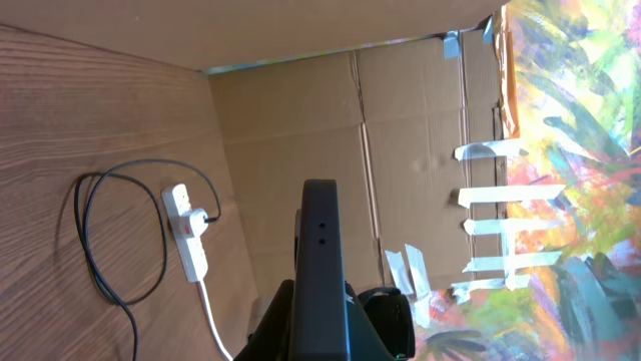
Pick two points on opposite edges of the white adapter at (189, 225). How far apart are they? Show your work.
True size ≈ 20.6 cm
Edges: (178, 184), (204, 276)
Size in the image = √((204 - 178)² + (276 - 184)²) = 96 px
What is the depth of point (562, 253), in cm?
106.3
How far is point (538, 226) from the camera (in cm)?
104.2
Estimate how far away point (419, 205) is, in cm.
103.6
